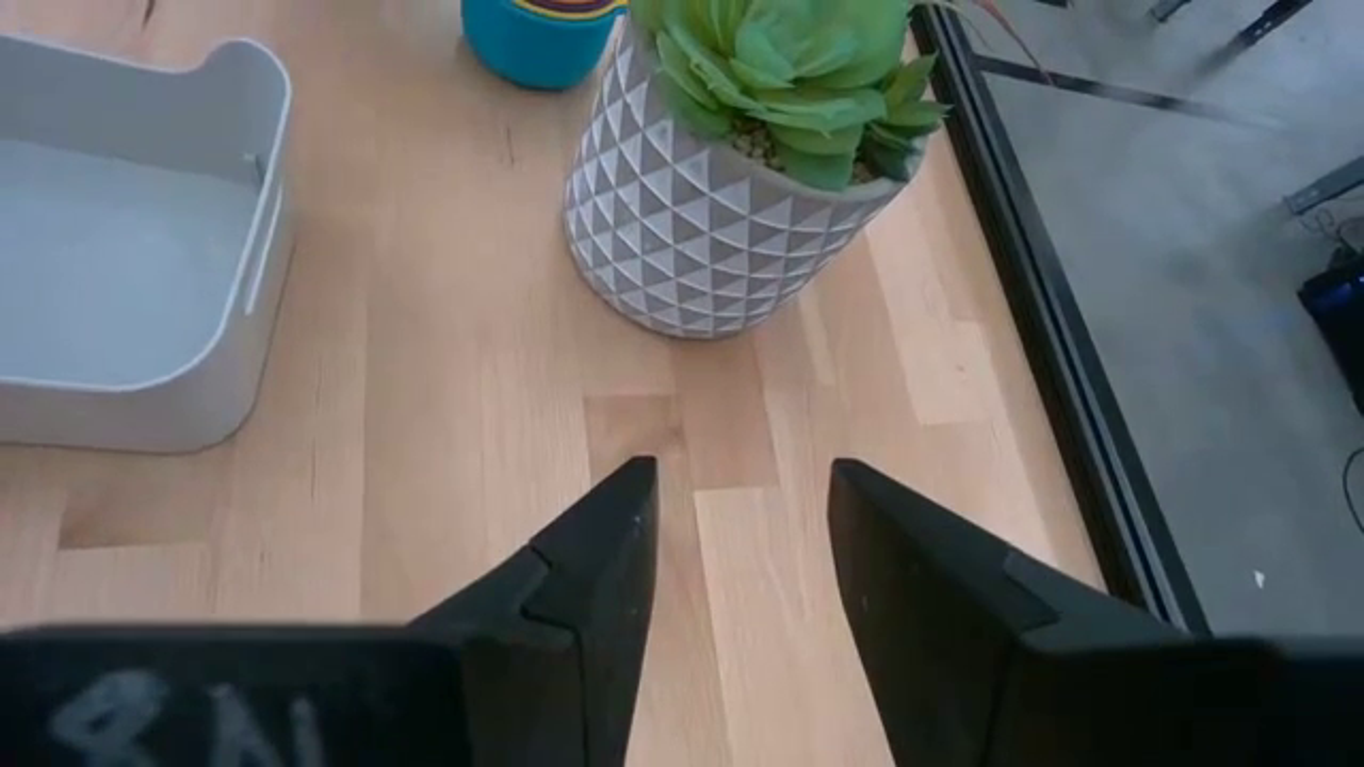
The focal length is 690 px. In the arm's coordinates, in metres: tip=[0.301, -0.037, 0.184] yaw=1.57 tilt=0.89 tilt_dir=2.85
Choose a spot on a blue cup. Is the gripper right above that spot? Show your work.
Blue cup: at (538, 50)
Where the gripper would land: (551, 640)
Gap right in the image ≈ -0.038 m
Gap up in the image ≈ 0.284 m
Image right, in the arm's axes = (cos(yaw), sin(yaw)) = (cos(1.57), sin(1.57)) = (0.001, 1.000)
Image up, in the arm's axes = (-sin(yaw), cos(yaw)) = (-1.000, 0.001)
Move = gap right × image right + gap up × image up = -0.038 × (0.001, 1.000) + 0.284 × (-1.000, 0.001) = (-0.284, -0.038) m
New position = tip + move = (0.301, -0.037) + (-0.284, -0.038) = (0.017, -0.075) m
Length of the move = √((-0.284)² + (-0.038)²) = 0.287 m
Lined up (within 0.02 m)? 0.287 ≥ 0.02, so no
